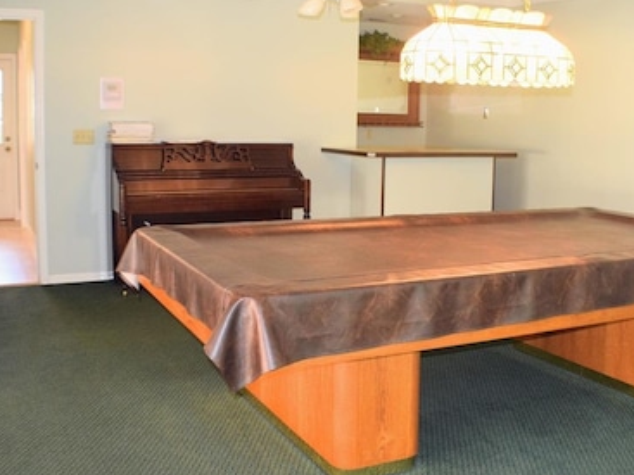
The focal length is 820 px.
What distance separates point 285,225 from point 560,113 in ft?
12.8

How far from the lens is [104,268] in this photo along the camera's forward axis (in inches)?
265

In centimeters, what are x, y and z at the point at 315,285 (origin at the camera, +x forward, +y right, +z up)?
(266, 0, -16)

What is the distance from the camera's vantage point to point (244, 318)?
2.52 meters

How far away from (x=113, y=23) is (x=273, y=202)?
1.83m

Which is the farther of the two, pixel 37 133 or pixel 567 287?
pixel 37 133

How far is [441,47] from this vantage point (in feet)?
10.4

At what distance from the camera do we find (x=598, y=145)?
6575 millimetres

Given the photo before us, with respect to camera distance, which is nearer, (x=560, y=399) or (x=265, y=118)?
(x=560, y=399)

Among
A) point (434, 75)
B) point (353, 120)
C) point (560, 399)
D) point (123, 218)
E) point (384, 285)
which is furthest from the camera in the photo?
point (353, 120)

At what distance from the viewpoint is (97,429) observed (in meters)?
3.70

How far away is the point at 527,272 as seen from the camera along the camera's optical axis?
294 cm

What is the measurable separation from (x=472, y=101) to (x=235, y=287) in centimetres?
608

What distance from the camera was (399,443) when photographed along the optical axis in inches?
125

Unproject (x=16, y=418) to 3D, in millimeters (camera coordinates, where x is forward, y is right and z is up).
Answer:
(3818, -1329, -808)

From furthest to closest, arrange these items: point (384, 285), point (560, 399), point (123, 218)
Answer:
point (123, 218), point (560, 399), point (384, 285)

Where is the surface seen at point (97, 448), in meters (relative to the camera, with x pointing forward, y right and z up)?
(3.49, -0.89, -0.87)

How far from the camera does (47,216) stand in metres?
6.52

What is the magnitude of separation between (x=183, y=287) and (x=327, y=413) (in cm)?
73

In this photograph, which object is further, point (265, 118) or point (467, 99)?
point (467, 99)

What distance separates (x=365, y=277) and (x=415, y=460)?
3.03 feet

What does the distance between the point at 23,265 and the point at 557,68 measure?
5.50 meters

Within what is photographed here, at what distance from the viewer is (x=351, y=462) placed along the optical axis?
3.13m
